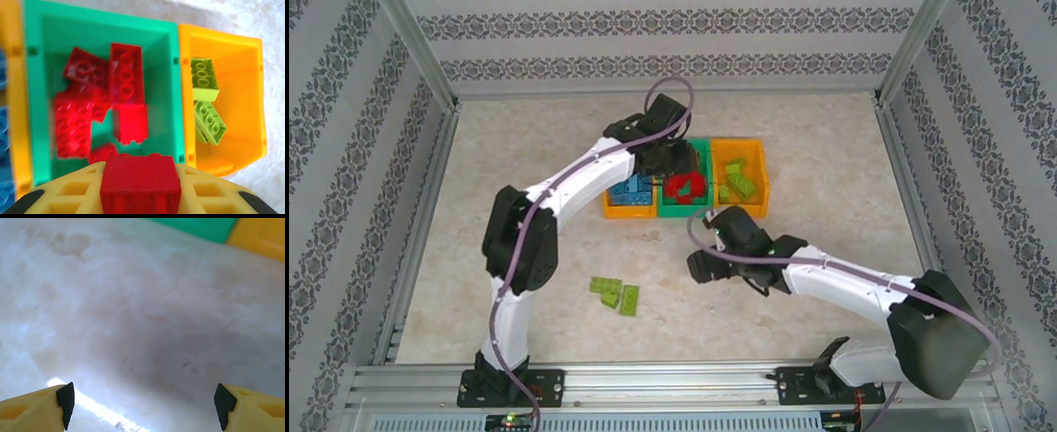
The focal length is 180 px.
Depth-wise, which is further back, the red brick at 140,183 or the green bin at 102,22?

green bin

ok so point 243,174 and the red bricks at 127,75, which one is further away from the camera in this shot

point 243,174

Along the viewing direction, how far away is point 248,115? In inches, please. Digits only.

8.6

